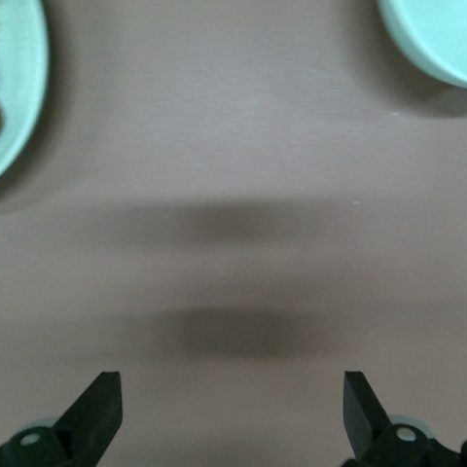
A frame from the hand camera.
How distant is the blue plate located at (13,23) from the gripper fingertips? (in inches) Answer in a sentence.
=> The blue plate located at (13,23) sits 9.3 inches from the gripper's fingertips.
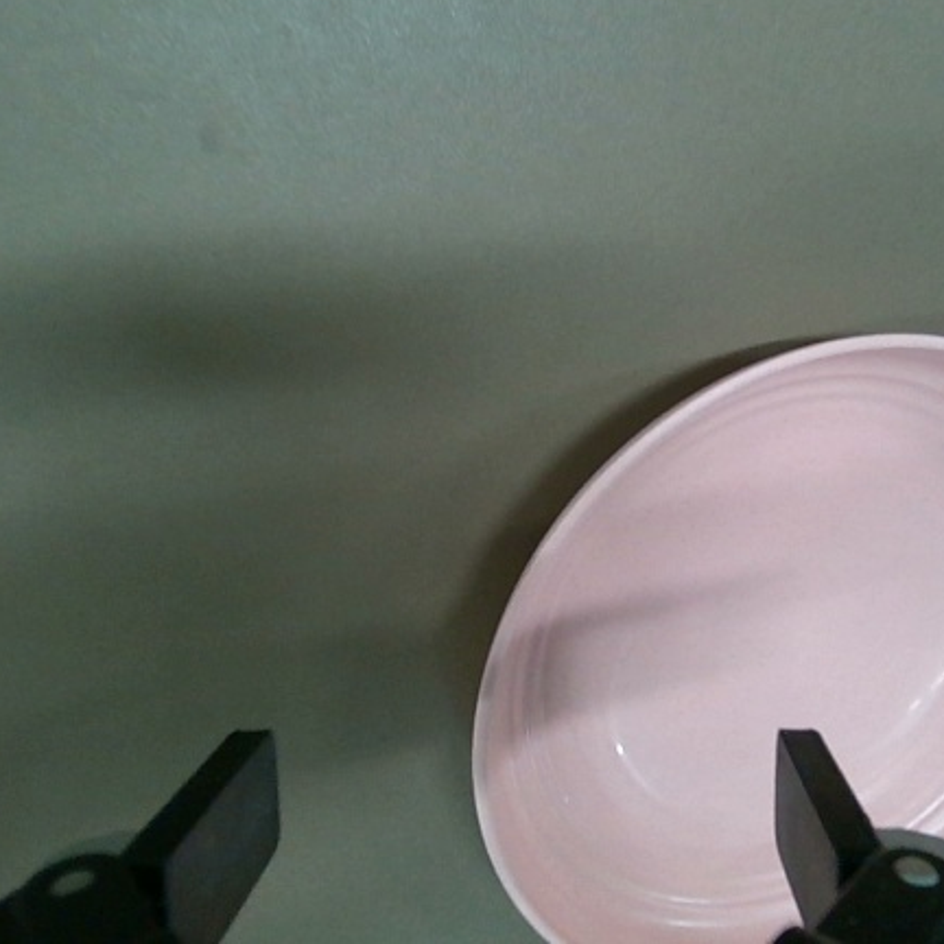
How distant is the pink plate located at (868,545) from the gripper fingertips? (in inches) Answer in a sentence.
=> The pink plate located at (868,545) sits 4.8 inches from the gripper's fingertips.
